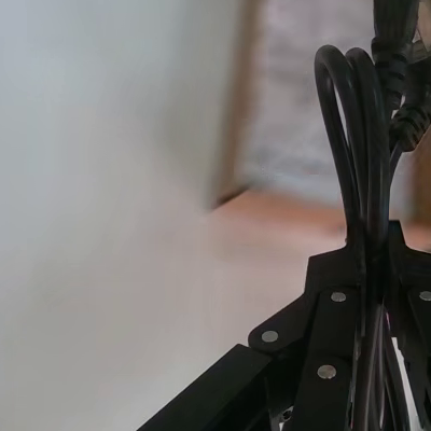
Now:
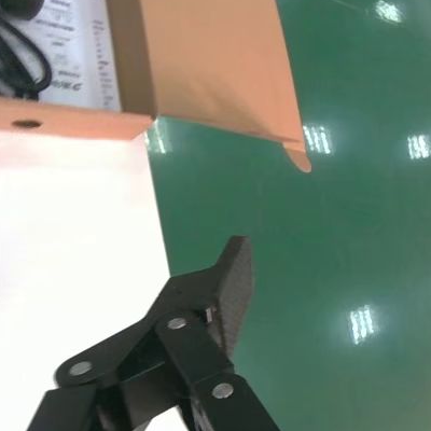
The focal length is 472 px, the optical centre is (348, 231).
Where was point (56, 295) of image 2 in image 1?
hidden
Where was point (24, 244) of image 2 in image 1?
hidden
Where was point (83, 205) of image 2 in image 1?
hidden
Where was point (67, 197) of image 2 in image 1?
hidden
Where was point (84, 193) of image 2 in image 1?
hidden
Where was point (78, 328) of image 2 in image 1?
out of view
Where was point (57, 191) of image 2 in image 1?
hidden
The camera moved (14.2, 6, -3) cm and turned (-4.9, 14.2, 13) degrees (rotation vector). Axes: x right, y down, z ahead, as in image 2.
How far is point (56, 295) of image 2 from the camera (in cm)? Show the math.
Match in image 1: hidden, so can't triangulate
Depth ≈ 34.8 cm
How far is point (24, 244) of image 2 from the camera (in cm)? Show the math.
Match in image 1: hidden, so can't triangulate
Depth ≈ 34.0 cm
